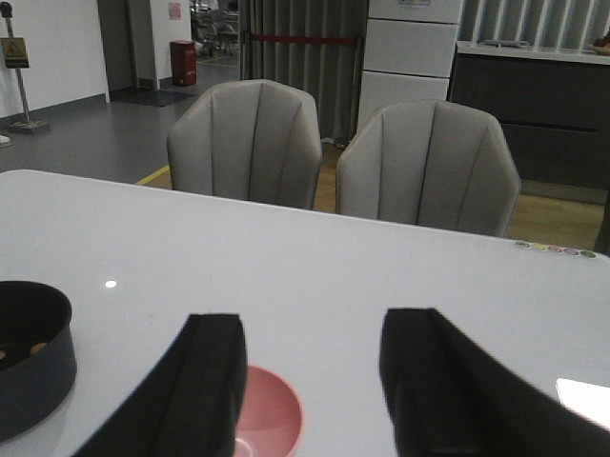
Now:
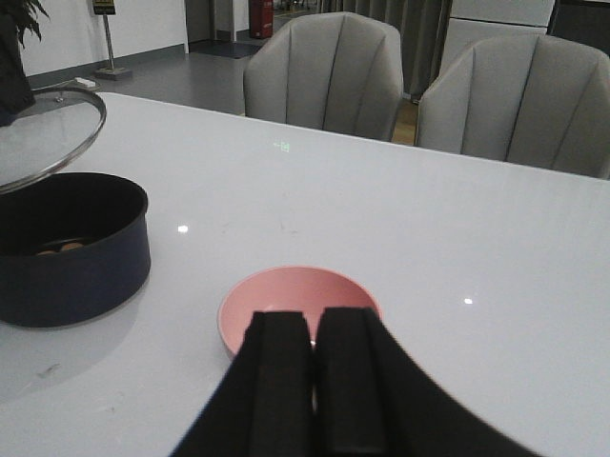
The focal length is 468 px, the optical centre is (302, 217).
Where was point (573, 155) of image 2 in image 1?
[474, 208]
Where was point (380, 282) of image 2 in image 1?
[305, 364]
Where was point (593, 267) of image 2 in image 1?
[490, 329]
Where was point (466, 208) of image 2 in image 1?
[381, 276]
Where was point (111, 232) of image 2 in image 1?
[32, 336]
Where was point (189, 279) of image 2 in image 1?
[116, 381]
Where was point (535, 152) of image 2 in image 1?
[442, 206]
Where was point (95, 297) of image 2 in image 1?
[19, 417]
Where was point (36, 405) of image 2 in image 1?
out of view
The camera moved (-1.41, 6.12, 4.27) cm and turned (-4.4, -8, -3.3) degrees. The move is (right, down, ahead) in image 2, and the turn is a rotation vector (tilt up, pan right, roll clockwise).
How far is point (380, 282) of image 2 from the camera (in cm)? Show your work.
Same point in image 1: (305, 364)
Lens distortion: small
With the camera's turn undone = (305, 364) rotated by (4.4, 8, 3.3) degrees = (363, 328)
Disparity in y = 328 - 282 = 46 px
Pixels from centre = 328 - 217 = 111 px
Depth = (focal length * move down - pixels from centre * move ahead) / disparity = (468 * 6.12 - 111 * 4.27) / 46 = (2864.16 - 473.97) / 46 = 2390.19 / 46 = 52.0 cm
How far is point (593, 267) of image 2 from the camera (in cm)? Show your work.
Same point in image 1: (490, 329)
Lens distortion: small
With the camera's turn undone = (490, 329) rotated by (4.4, 8, 3.3) degrees = (561, 311)
Disparity in y = 311 - 267 = 44 px
Pixels from centre = 311 - 217 = 94 px
Depth = (focal length * move down - pixels from centre * move ahead) / disparity = (468 * 6.12 - 94 * 4.27) / 44 = (2864.16 - 401.38) / 44 = 2462.78 / 44 = 56.0 cm
